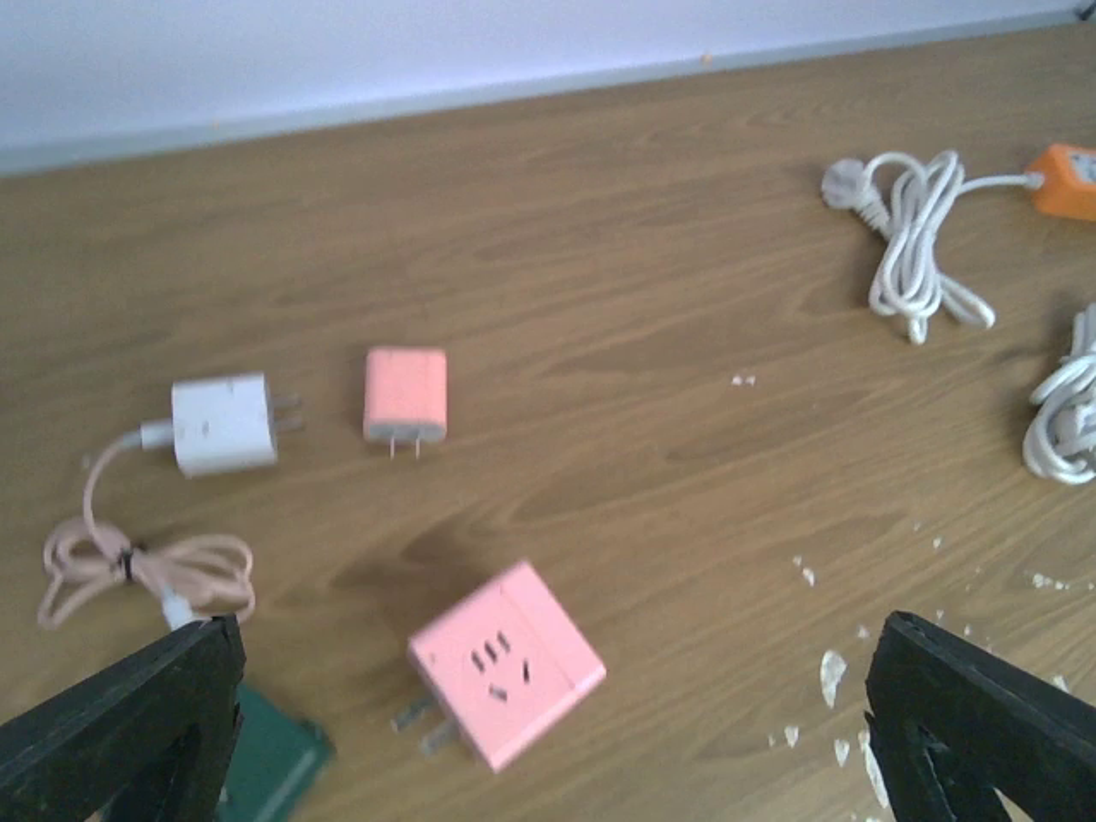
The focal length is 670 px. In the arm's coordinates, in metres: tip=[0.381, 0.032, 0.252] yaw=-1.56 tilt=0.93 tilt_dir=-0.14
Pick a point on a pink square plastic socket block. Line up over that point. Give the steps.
Pink square plastic socket block: pixel (504, 660)
Where the gripper would land: (458, 722)
Gap right in the image ≈ 0.016 m
Gap up in the image ≈ 0.023 m
Image right, in the arm's axes = (cos(yaw), sin(yaw)) = (cos(-1.56), sin(-1.56)) = (0.011, -1.000)
Image up, in the arm's axes = (-sin(yaw), cos(yaw)) = (1.000, 0.011)
Move = gap right × image right + gap up × image up = 0.016 × (0.011, -1.000) + 0.023 × (1.000, 0.011) = (0.023, -0.016) m
Target = tip + move = (0.381, 0.032) + (0.023, -0.016) = (0.404, 0.016) m
Distance to move = √(0.023² + (-0.016)²) = 0.028 m
Lined up to begin with (within 0.02 m)? 0.028 ≥ 0.02, so no
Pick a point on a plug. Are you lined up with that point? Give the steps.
Plug: pixel (226, 427)
Where the gripper would land: (458, 722)
Gap right in the image ≈ -0.114 m
Gap up in the image ≈ 0.128 m
Image right, in the arm's axes = (cos(yaw), sin(yaw)) = (cos(-1.56), sin(-1.56)) = (0.011, -1.000)
Image up, in the arm's axes = (-sin(yaw), cos(yaw)) = (1.000, 0.011)
Move = gap right × image right + gap up × image up = -0.114 × (0.011, -1.000) + 0.128 × (1.000, 0.011) = (0.127, 0.115) m
Target = tip + move = (0.381, 0.032) + (0.127, 0.115) = (0.508, 0.147) m
Distance to move = √(0.127² + 0.115²) = 0.171 m
Lined up (within 0.02 m)? 0.171 ≥ 0.02, so no
